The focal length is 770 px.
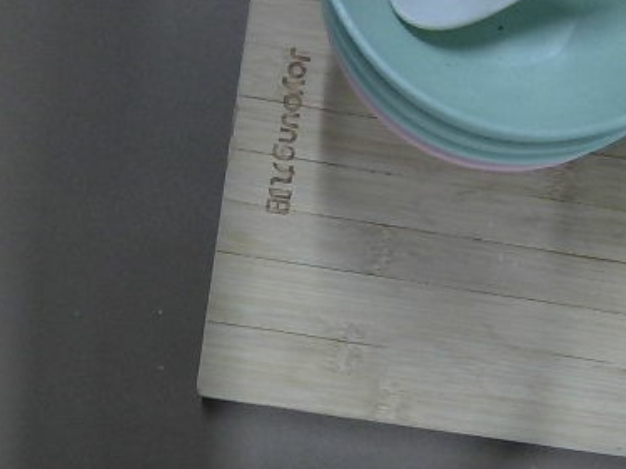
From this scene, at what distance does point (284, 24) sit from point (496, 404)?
0.616ft

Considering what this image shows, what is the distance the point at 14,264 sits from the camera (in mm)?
360

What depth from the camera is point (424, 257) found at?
332 millimetres

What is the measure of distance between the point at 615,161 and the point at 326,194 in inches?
4.97

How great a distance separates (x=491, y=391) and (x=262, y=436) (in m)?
0.106

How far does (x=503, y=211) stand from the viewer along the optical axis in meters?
0.330

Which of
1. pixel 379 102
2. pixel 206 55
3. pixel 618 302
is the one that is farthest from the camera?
pixel 206 55

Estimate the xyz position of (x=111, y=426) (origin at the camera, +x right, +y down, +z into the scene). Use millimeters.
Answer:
(-91, 87, 356)

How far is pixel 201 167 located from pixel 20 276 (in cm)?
9.4

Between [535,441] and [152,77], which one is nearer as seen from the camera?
[535,441]

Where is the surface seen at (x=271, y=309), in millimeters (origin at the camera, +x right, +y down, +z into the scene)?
(-18, 33, 336)

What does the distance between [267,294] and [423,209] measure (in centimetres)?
7.7

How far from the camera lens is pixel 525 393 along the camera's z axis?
0.329m

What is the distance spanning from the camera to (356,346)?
334mm

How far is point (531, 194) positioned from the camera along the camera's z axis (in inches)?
12.97

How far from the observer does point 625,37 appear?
0.263 m

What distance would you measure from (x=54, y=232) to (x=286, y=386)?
125 mm

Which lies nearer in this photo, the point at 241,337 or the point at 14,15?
the point at 241,337

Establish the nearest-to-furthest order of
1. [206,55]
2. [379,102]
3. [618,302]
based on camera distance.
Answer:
[379,102] → [618,302] → [206,55]

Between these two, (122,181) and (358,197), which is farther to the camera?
(122,181)

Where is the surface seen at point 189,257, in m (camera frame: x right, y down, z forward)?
(-0.055, 0.011, 0.355)

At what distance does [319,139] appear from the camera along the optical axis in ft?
1.101

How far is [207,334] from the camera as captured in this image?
33.8cm
